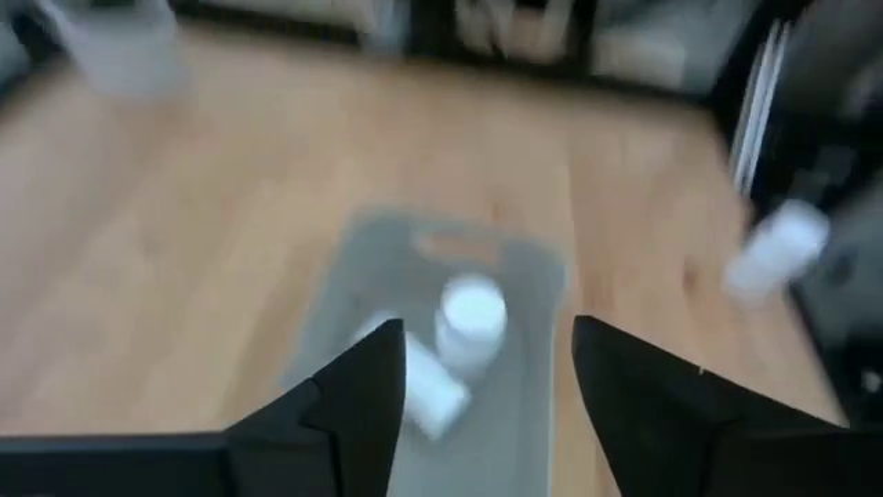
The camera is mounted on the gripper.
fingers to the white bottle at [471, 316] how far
Approximately 14 centimeters.

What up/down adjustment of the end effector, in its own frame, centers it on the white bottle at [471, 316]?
Down 6 centimeters.

